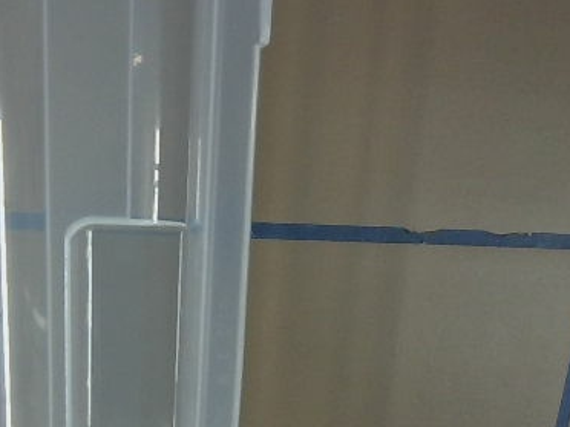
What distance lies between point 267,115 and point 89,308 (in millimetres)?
150

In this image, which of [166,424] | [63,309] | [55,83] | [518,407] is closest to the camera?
[55,83]

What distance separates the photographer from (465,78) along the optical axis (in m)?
0.429

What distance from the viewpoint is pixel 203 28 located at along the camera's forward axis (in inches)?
15.19

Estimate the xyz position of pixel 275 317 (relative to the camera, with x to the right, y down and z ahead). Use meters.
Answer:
(-0.006, 0.063, 0.431)

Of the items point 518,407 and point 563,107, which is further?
point 518,407

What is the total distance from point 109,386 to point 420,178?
0.733ft

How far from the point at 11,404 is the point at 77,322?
64mm

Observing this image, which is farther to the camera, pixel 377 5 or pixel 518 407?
pixel 518 407

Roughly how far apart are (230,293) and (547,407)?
0.348 m

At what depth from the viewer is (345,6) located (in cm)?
40.3

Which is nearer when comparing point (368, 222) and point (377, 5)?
point (377, 5)

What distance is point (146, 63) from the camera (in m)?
0.382

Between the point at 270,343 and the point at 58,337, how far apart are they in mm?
127

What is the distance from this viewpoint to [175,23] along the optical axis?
0.382 m

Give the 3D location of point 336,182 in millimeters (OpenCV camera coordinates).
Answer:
(30, -18, 423)

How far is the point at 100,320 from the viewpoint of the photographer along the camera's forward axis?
0.404 m

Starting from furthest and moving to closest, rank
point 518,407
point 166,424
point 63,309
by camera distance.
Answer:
1. point 518,407
2. point 166,424
3. point 63,309

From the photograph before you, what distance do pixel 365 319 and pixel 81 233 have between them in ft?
0.594

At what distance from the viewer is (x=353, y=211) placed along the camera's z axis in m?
0.430

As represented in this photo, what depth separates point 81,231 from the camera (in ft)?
1.283

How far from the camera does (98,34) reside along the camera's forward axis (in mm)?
373

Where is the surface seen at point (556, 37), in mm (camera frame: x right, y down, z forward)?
(157, -101, 438)
